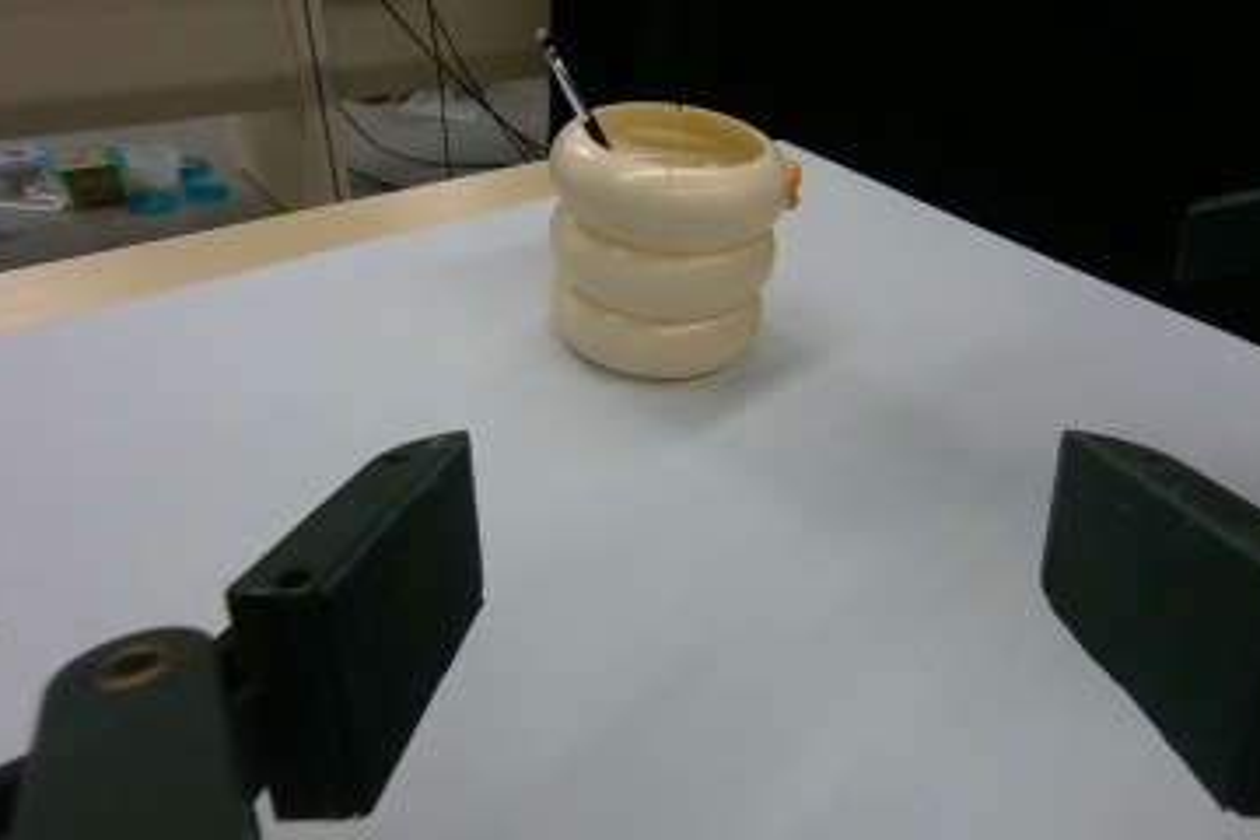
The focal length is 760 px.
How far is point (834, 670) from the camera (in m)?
0.246
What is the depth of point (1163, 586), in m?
0.081
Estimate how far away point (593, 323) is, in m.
0.338
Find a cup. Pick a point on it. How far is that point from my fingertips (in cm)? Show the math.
Where the fingertips would meet: at (768, 470), depth ≈ 11.4 cm
Cup: at (673, 201), depth ≈ 29.2 cm
Ahead = object depth − fingertip depth = 29.2 − 11.4 = 17.8 cm
Right of the fingertips ≈ -2.1 cm
Down from the fingertips ≈ -9.2 cm
Straight-line distance = √(ahead² + right² + down²) = √(17.8² + (-2.1)² + (-9.2)²) = 20.1 cm
